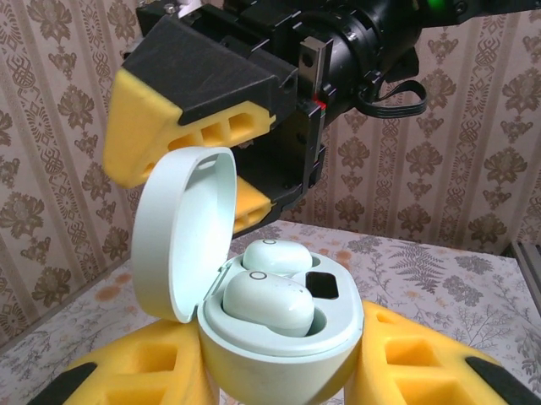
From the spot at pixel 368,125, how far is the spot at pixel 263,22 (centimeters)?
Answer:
58.4 cm.
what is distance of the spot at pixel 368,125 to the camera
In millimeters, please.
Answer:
674 mm.
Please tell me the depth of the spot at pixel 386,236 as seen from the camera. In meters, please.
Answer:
0.760 m.
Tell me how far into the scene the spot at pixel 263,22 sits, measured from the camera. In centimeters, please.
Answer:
13.1 cm.
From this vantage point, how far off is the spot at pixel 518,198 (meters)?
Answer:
0.621 m.
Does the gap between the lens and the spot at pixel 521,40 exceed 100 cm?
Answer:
No.
